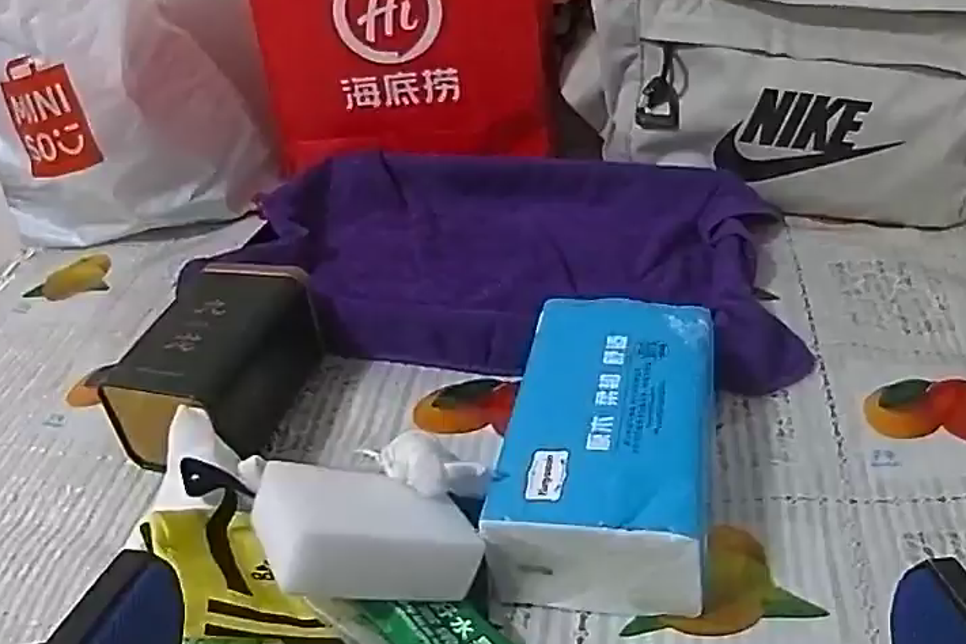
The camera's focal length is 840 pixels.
Could you tell me whether the blue tissue pack would fit into a gap 10cm wide? Reply YES or NO. -> YES.
Sanity check: how long is the white sponge block @ (x=343, y=533) really? Measure in cm. Roughly is fine. Reply in plain English. -> My estimate is 9cm.
Checking: how far is the blue tissue pack @ (x=599, y=489) from the white plastic bag @ (x=109, y=116)? Measure in cm. Roughly is fine. Reply in plain English. -> Just about 48cm.
If I'm looking through this camera, how far away is the purple cloth @ (x=425, y=257)? Measure in cm. Roughly is fine. Reply in plain English. -> That's 59cm.
